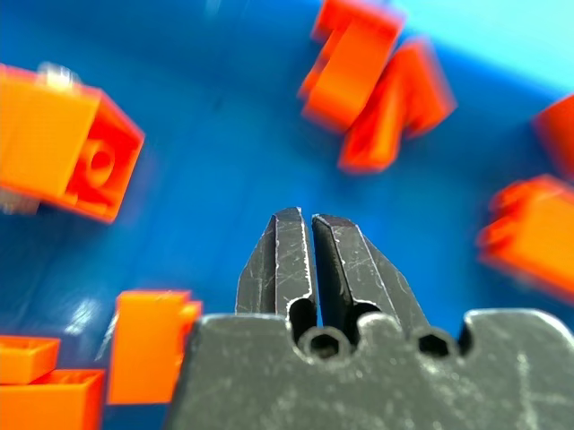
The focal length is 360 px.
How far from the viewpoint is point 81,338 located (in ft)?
0.410

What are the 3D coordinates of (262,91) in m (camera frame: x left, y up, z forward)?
(0.009, 0.054, 0.156)

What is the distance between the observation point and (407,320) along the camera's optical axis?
6.2 cm

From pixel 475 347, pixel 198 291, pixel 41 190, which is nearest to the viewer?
pixel 475 347

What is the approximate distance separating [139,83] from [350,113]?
0.292 feet

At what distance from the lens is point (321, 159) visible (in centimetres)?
15.4

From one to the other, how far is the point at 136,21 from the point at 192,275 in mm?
113

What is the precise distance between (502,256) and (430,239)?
0.030 meters

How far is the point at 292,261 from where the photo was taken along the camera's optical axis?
0.072 m

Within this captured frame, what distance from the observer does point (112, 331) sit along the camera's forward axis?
0.127 metres

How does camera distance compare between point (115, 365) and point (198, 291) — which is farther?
point (198, 291)

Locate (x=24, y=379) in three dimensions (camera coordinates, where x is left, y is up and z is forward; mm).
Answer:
(76, -48, 103)

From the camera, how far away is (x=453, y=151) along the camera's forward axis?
0.164 m

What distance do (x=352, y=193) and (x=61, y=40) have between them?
0.138m

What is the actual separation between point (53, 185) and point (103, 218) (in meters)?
0.029

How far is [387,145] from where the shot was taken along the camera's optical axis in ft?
0.464

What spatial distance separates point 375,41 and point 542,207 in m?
0.097

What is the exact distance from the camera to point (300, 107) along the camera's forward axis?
157 mm

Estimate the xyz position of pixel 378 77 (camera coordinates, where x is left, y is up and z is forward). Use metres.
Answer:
(-0.040, 0.057, 0.146)

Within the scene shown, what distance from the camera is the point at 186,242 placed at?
0.140 meters

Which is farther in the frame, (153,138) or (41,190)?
(153,138)

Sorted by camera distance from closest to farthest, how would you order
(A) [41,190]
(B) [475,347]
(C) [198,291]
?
(B) [475,347] < (A) [41,190] < (C) [198,291]

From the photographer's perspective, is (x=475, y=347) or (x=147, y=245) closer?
(x=475, y=347)
